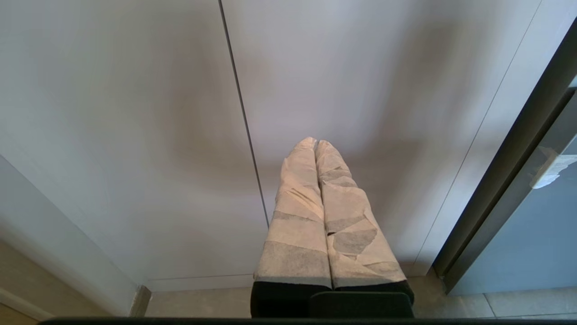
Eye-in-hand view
pixel [475, 54] camera depth: 46.4 cm
pixel [148, 221] farther than the pale cabinet doors at [135, 136] by: 18.5 cm
pixel [193, 194] z-depth: 65.8 cm
